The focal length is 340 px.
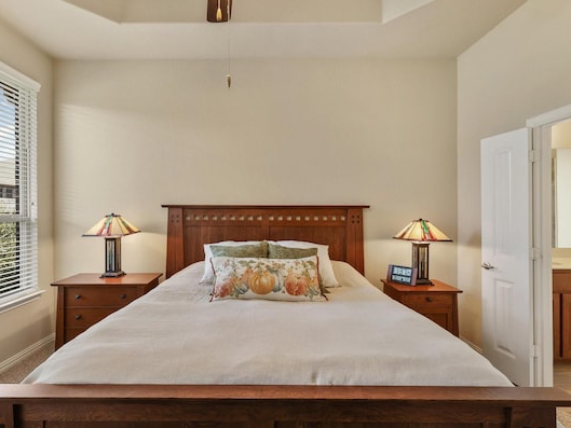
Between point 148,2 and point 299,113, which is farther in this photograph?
point 299,113

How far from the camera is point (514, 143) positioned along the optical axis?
2.63 meters

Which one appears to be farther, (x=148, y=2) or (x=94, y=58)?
(x=94, y=58)

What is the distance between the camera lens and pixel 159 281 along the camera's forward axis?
3.31 meters

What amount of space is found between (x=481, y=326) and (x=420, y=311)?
68 centimetres

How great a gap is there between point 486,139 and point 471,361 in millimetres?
2173

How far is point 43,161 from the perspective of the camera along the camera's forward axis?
3.14 meters

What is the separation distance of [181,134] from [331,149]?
151 centimetres

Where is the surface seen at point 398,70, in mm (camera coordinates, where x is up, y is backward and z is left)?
(1428, -3436, -1117)

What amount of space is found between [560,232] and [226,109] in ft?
11.9

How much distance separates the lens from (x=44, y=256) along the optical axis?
315 centimetres

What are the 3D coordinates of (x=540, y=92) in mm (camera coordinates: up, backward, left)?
(869, -2525, -1805)

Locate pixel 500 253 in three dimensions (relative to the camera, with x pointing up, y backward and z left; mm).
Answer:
(-318, -2796, -1700)

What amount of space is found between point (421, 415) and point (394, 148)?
2678 mm

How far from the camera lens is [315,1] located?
9.06 feet

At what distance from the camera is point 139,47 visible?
3068 millimetres

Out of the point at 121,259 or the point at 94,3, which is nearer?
the point at 94,3

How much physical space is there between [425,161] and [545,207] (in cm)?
115

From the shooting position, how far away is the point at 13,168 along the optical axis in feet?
9.33

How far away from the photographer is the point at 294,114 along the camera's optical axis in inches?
132

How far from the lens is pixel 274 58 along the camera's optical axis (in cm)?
333
